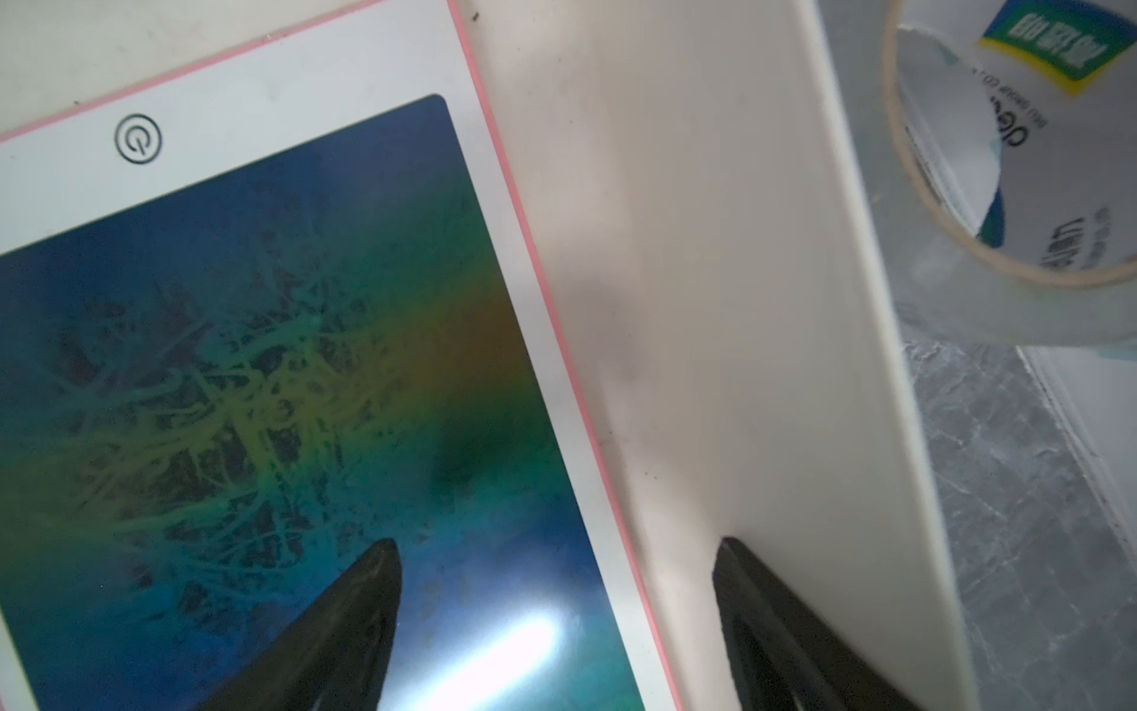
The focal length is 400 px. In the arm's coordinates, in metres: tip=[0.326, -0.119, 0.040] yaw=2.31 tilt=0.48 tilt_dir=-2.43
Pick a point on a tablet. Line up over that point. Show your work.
Tablet: at (286, 376)
Where the gripper would land: (560, 518)
Gap right in the picture ~ -0.082 m
Gap up in the picture ~ 0.041 m
Picture right, in the arm's axes = (cos(yaw), sin(yaw)) = (cos(2.31), sin(2.31)) = (-0.674, 0.739)
Picture up, in the arm's axes = (-sin(yaw), cos(yaw)) = (-0.739, -0.674)
Move = gap right * picture right + gap up * picture up = -0.082 * (-0.674, 0.739) + 0.041 * (-0.739, -0.674) = (0.025, -0.088) m
Goal = tip + move = (0.326, -0.119) + (0.025, -0.088) = (0.351, -0.207) m
Distance to move = sqrt(0.025**2 + (-0.088)**2) = 0.091 m
Lined up already (within 0.02 m)? 0.091 >= 0.02, so no
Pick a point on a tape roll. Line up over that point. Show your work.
Tape roll: at (969, 292)
Where the gripper would land: (560, 518)
Gap right in the picture ~ 0.086 m
Gap up in the picture ~ 0.061 m
Picture right, in the arm's axes = (cos(yaw), sin(yaw)) = (cos(2.31), sin(2.31)) = (-0.674, 0.739)
Picture up, in the arm's axes = (-sin(yaw), cos(yaw)) = (-0.739, -0.674)
Move = gap right * picture right + gap up * picture up = 0.086 * (-0.674, 0.739) + 0.061 * (-0.739, -0.674) = (-0.103, 0.022) m
Goal = tip + move = (0.326, -0.119) + (-0.103, 0.022) = (0.223, -0.097) m
Distance to move = sqrt((-0.103)**2 + 0.022**2) = 0.105 m
Lined up already (within 0.02 m)? 0.105 >= 0.02, so no
